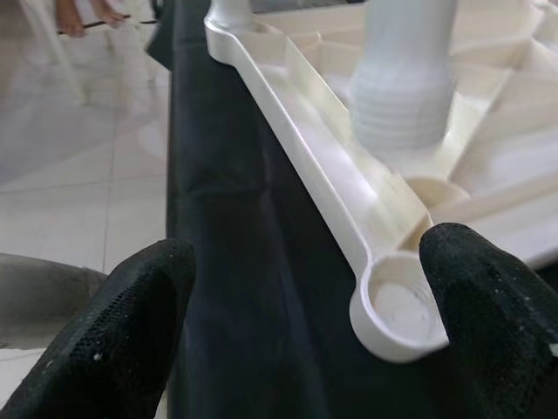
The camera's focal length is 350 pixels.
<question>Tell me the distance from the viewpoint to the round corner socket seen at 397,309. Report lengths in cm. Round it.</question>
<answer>15</answer>
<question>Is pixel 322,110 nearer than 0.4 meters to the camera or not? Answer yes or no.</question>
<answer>yes</answer>
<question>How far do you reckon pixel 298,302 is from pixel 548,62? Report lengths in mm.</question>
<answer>285</answer>
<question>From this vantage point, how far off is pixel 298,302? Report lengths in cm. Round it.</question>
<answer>16</answer>
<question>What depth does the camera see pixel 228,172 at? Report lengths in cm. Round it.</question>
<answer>21</answer>
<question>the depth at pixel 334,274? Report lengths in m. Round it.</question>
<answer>0.17</answer>
